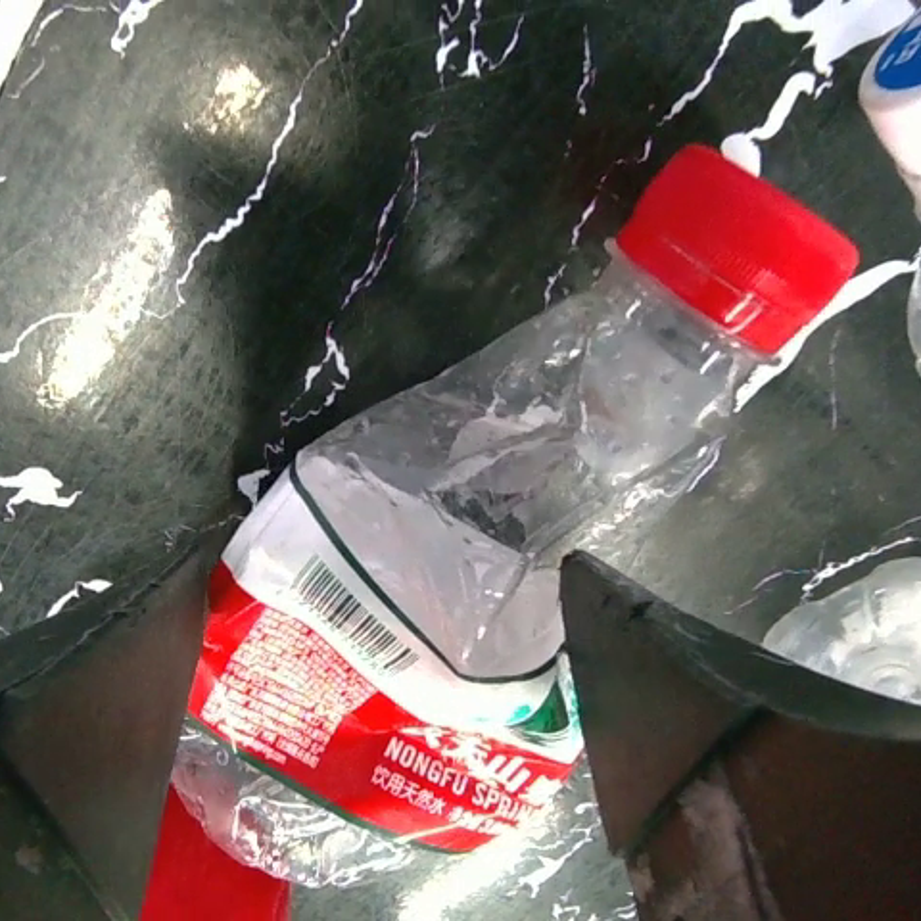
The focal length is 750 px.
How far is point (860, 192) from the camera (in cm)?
13.8
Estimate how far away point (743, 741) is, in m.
0.072
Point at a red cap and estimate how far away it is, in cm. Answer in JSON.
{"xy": [718, 235], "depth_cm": 10.3}
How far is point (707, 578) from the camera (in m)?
0.182
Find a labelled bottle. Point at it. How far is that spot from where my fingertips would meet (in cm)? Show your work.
Where the fingertips would meet: at (380, 564), depth ≈ 14.9 cm
Labelled bottle: at (380, 705), depth ≈ 13.5 cm
Ahead = object depth - fingertip depth = 13.5 - 14.9 = -1.4 cm
Right of the fingertips ≈ 0.0 cm
Down from the fingertips ≈ 2.4 cm
Straight-line distance = √(ahead² + right² + down²) = √((-1.4)² + 0.0² + 2.4²) = 2.8 cm
